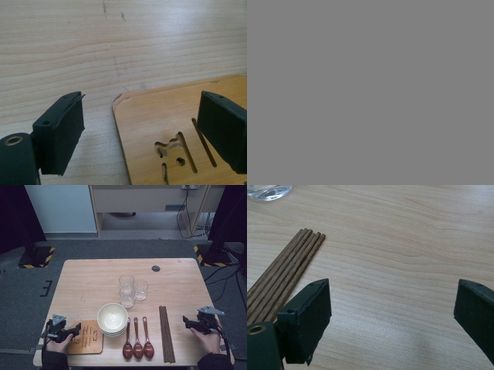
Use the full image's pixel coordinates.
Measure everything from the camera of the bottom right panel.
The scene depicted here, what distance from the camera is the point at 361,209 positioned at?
21.7 centimetres

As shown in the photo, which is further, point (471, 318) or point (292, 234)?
point (292, 234)

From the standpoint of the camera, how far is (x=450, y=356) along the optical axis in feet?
0.403

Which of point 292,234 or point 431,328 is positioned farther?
point 292,234

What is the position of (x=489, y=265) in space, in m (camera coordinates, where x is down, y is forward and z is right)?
(-0.012, 0.163, 0.120)

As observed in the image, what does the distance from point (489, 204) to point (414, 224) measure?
0.363ft

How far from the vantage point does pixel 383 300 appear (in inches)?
5.86

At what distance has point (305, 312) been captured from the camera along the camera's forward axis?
0.069 metres

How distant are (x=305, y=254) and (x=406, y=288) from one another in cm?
10.9

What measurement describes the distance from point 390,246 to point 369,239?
0.025m

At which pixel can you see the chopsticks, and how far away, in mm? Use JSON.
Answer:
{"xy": [272, 286], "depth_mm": 158}

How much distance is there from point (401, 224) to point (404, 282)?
0.079m

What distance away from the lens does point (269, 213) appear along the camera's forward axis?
8.63 inches

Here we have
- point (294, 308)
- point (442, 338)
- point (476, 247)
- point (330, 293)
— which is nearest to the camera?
point (294, 308)

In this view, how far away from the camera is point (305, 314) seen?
0.069 m

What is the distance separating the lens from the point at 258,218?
21.5 cm

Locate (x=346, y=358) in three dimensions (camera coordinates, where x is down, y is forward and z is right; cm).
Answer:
(6.1, 12.6, -1.7)

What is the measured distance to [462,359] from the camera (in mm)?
121
